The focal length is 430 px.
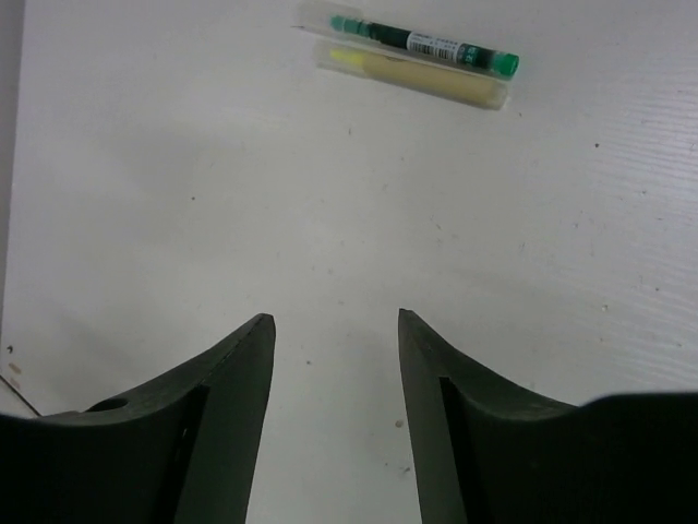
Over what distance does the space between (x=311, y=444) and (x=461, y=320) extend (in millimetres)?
136

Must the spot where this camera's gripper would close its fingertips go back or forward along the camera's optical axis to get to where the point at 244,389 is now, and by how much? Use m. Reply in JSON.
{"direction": "back", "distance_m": 0.041}

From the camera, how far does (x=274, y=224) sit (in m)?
0.292

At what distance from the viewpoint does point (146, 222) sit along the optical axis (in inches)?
14.45

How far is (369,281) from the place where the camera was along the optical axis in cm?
25.6

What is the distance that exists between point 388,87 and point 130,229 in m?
0.266

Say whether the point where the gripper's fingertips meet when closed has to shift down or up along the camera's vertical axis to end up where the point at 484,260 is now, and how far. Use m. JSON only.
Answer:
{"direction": "up", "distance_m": 0.022}

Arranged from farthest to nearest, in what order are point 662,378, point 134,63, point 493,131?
point 134,63, point 493,131, point 662,378

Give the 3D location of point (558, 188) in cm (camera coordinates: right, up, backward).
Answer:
(9.7, 3.6, -20.0)

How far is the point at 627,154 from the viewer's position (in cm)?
18.5

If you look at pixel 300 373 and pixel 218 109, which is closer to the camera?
pixel 300 373

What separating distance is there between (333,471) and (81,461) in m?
0.255

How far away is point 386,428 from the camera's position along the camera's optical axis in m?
0.255

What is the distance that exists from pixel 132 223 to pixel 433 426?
36.4 cm

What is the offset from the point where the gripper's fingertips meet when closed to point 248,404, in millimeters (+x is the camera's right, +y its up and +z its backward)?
(-21, -17, 38)

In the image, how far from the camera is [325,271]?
0.272 metres

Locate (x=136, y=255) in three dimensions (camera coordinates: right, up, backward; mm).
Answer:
(-188, 8, -376)

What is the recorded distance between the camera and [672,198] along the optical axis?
178mm

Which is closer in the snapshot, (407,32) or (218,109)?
(407,32)

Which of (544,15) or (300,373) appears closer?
(544,15)

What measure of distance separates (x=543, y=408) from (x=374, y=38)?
0.228 meters

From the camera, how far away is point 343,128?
0.260m

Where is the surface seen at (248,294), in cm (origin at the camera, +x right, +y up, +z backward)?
(-7.3, -2.1, -30.8)

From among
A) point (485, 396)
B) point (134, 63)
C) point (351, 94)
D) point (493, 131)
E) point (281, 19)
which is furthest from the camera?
point (134, 63)

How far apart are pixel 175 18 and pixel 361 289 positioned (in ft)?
0.871

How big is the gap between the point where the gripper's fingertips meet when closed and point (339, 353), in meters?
0.125

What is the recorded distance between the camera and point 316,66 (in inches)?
10.53
